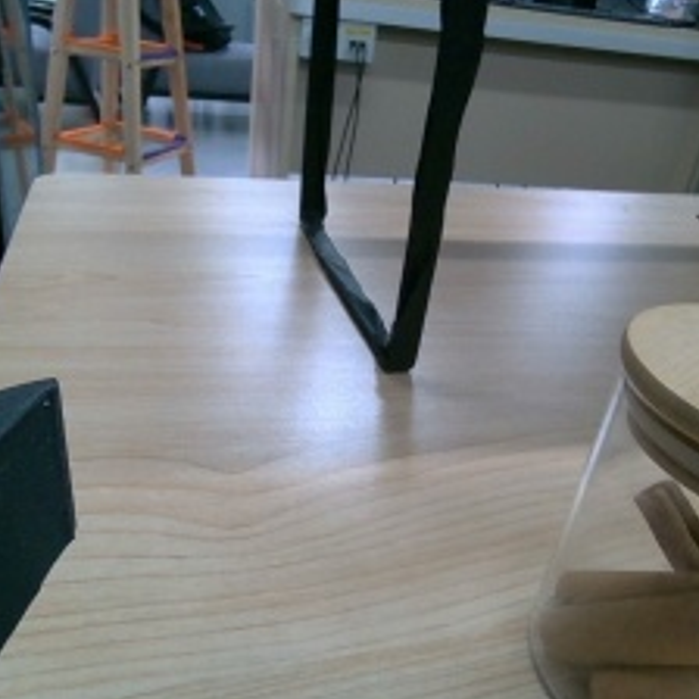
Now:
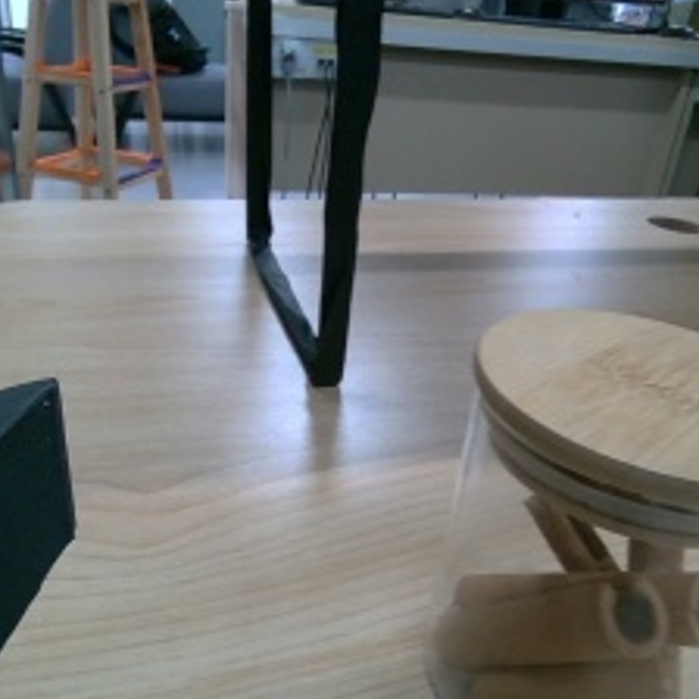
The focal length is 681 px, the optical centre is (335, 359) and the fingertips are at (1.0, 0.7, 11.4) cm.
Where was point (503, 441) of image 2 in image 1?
[664, 439]
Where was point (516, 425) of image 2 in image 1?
[687, 423]
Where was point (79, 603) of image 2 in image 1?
[177, 583]
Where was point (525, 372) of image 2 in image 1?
[685, 368]
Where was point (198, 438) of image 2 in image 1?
[274, 420]
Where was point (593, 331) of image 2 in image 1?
out of view
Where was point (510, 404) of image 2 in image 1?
[681, 400]
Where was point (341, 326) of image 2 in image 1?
[420, 312]
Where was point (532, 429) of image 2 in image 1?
out of view
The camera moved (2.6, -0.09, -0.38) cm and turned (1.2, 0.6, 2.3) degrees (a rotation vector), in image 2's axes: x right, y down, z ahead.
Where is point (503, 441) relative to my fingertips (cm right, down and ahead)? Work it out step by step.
Match in image 1: (664, 439)
Lens distortion: small
Corrected for the turn = (664, 439) rotated by (-1.2, -0.6, -2.3) degrees = (659, 440)
Disparity in x = 659 - 503 = 156 px
Pixels from centre = 659 - 335 = 324 px
Depth = (focal length · move right - pixels from centre · move ahead) / disparity = (681 · 2.6 - 324 · (-0.38)) / 156 = (1770.6 - (-123.12)) / 156 = 1893.72 / 156 = 12.1 cm
Right of the camera = (x - centre x) · depth / focal length = (503 - 335) · 12.1 / 681 = 3.0 cm
Down from the camera = (y - centre y) · depth / focal length = (441 - 359) · 12.1 / 681 = 1.5 cm
From the fingertips = (right, down, depth) - fingertips = (3.0, 1.5, 12.1) - (1.0, 0.7, 11.4) = (2.0, 0.8, 0.7) cm
Would closing now pinch that exact spot? maybe
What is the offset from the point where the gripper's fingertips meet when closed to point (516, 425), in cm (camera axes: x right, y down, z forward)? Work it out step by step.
Match in image 1: (687, 423)
Lens distortion: small
Corrected for the turn = (687, 423) rotated by (-1.2, -0.6, -2.3) degrees = (681, 423)
Disparity in x = 681 - 516 = 165 px
Pixels from centre = 681 - 335 = 346 px
Depth = (focal length · move right - pixels from centre · move ahead) / disparity = (681 · 2.6 - 346 · (-0.38)) / 165 = (1770.6 - (-131.48)) / 165 = 1902.08 / 165 = 11.5 cm
Right of the camera = (x - centre x) · depth / focal length = (516 - 335) · 11.5 / 681 = 3.1 cm
Down from the camera = (y - centre y) · depth / focal length = (425 - 359) · 11.5 / 681 = 1.1 cm
From the fingertips = (right, down, depth) - fingertips = (3.1, 1.1, 11.5) - (1.0, 0.7, 11.4) = (2.1, 0.4, 0.1) cm
Would closing now pinch that exact spot? maybe
